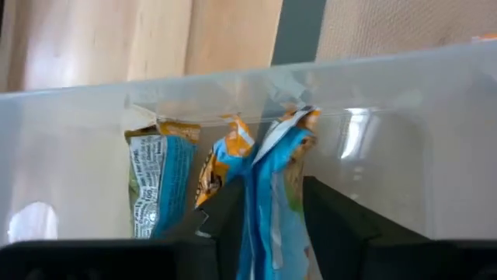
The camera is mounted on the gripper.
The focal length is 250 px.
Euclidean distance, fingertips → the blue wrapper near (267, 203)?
0.8cm
